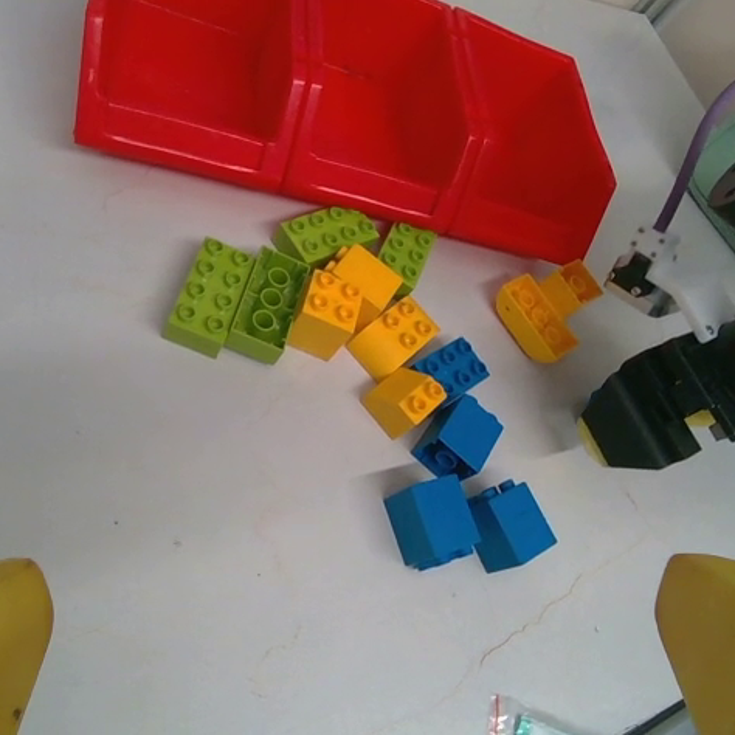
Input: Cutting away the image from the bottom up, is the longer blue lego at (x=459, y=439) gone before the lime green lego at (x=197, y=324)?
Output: yes
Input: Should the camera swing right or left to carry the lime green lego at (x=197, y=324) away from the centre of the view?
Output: right
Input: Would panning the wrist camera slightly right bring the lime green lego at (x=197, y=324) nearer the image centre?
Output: no
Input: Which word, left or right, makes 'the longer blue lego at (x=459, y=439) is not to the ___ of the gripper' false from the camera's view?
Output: right
